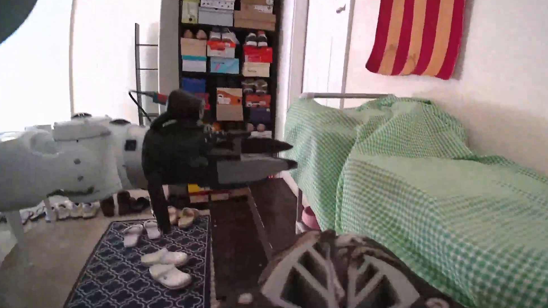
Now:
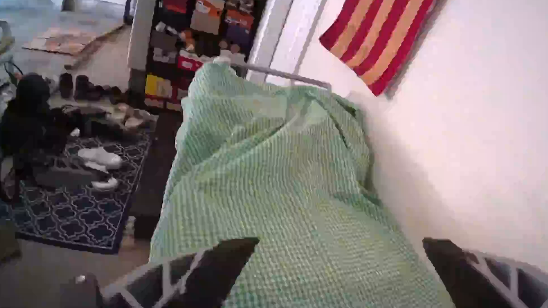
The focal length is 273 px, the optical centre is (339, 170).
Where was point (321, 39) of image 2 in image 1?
[366, 67]
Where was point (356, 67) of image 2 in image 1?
[411, 72]
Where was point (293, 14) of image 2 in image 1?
[309, 78]
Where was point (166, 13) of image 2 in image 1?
hidden
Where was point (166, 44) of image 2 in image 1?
hidden
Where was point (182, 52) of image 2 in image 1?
hidden
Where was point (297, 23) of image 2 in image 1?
[318, 81]
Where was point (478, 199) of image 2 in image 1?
out of view
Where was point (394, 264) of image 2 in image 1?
out of view
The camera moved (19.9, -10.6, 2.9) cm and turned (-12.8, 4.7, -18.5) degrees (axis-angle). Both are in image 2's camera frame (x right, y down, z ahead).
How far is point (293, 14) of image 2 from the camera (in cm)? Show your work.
Same point in image 1: (309, 78)
Lens distortion: too large to triangulate
Estimated depth ≈ 149.6 cm
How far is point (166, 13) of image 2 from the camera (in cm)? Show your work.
Same point in image 1: hidden, so can't triangulate
Estimated depth ≈ 167.4 cm
